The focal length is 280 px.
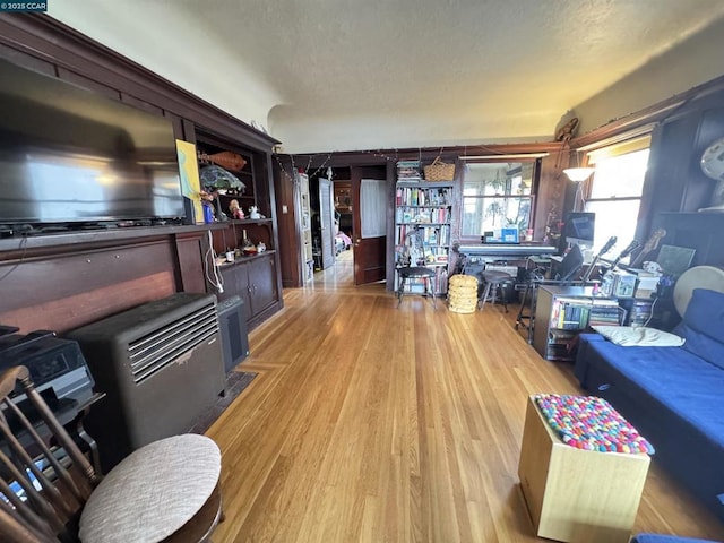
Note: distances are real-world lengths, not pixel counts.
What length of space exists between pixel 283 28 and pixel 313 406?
288 centimetres

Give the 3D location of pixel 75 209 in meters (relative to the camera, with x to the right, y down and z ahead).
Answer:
(-1.45, -0.31, 1.42)

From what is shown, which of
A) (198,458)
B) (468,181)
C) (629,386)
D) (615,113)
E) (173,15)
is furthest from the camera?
(468,181)

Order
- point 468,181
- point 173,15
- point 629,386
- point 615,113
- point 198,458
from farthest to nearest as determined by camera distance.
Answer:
point 468,181 → point 615,113 → point 173,15 → point 629,386 → point 198,458

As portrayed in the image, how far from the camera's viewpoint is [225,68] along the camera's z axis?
2.76 m

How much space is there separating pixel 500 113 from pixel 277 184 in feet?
11.8

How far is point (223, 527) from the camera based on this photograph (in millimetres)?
1264

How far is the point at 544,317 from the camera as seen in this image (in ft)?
8.84

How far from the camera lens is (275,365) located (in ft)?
8.51

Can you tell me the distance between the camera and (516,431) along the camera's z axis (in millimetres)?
1783

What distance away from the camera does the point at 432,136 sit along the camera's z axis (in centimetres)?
438

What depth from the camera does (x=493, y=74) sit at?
2.98 metres

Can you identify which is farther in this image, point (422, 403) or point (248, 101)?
point (248, 101)

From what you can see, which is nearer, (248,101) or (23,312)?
(23,312)

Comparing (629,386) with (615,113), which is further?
(615,113)

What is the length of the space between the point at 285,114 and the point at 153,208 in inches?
118

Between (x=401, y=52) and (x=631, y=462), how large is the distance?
3.15 metres

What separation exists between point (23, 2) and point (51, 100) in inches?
15.8

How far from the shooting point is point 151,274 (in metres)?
2.02

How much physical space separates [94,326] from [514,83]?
14.2ft

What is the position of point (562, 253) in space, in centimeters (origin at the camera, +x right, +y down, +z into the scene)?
(288, -25, 404)

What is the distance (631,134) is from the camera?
2.89 m

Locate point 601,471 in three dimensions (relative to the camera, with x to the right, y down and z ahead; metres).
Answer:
(0.93, 0.77, 1.09)
